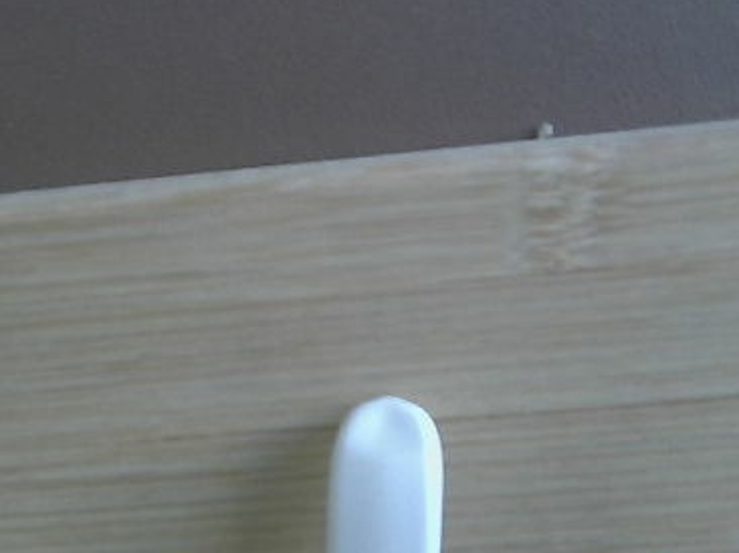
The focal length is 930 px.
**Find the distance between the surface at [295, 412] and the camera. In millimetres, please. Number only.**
151

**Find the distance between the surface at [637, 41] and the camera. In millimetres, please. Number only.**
157

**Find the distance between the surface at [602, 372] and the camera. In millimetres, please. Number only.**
151

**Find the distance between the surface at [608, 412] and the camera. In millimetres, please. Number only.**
152

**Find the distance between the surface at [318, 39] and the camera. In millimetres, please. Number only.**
156

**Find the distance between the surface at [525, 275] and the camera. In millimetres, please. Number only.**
147

